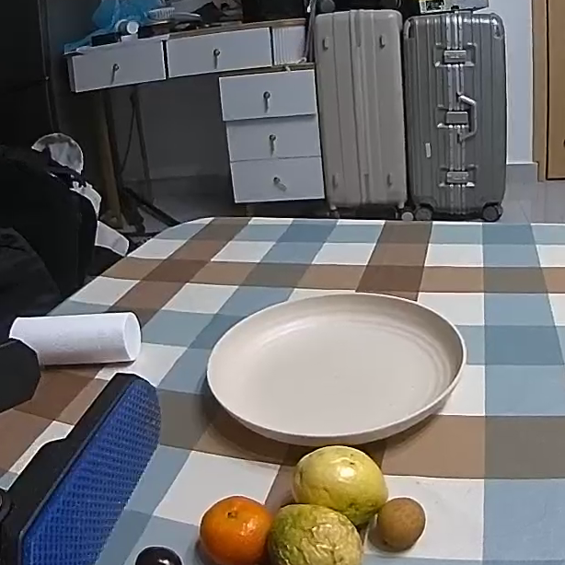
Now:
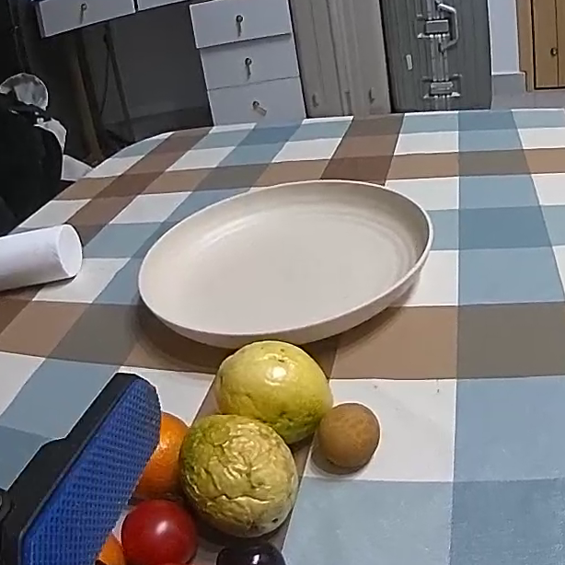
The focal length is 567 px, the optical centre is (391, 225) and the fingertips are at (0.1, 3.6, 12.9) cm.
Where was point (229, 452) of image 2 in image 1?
[317, 535]
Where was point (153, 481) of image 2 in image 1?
[242, 553]
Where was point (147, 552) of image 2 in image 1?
out of view
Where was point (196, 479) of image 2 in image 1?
[288, 555]
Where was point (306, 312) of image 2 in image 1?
[361, 418]
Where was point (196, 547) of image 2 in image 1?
out of view
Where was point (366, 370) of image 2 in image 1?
[410, 469]
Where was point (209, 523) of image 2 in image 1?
out of view
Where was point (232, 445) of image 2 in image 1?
[319, 530]
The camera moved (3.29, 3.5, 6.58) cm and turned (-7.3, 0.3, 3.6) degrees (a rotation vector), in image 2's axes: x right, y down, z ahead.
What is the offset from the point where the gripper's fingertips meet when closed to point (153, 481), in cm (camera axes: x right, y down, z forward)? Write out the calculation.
In image 1: (242, 553)
Lens distortion: too large to triangulate
Depth ≈ 21.0 cm
Right of the camera ≈ -10.2 cm
Down from the camera ≈ 11.0 cm
From the fingertips = (right, down, depth) - fingertips = (-10.2, 11.0, 21.0) - (0.1, 3.6, 12.9) = (-10.3, 7.4, 8.1) cm
Between the fingers? no
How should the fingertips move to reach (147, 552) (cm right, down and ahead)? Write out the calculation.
In image 1: out of view, so can't triangulate
Depth ≈ 17.9 cm
Right of the camera ≈ -9.5 cm
Down from the camera ≈ 12.7 cm
From the fingertips = (right, down, depth) - fingertips = (-9.5, 12.7, 17.9) - (0.1, 3.6, 12.9) = (-9.6, 9.1, 5.0) cm
Between the fingers? no
